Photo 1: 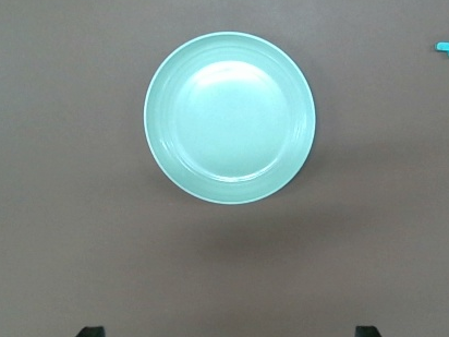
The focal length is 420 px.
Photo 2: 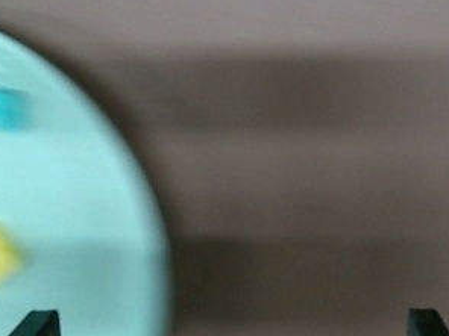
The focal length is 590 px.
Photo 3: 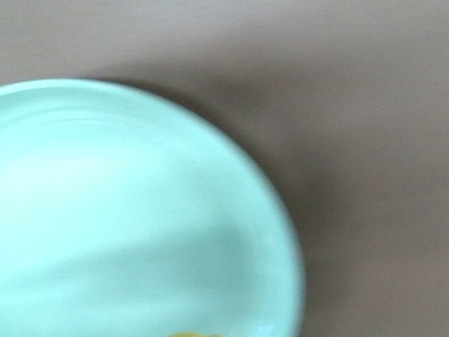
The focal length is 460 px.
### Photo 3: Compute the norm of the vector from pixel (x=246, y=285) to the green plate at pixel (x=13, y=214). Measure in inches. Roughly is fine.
5 inches.

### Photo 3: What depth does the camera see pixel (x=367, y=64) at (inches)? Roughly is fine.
8 inches.

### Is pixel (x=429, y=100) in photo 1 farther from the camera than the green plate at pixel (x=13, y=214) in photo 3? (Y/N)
Y.

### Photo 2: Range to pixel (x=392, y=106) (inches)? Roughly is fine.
8 inches.

